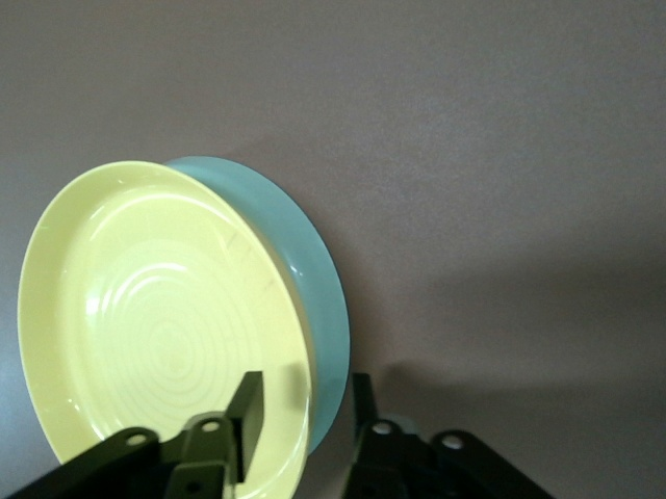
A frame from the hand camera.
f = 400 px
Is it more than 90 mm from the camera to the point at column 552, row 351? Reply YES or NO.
YES
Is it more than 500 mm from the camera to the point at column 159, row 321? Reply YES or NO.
NO
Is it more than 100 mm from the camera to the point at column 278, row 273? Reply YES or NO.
YES
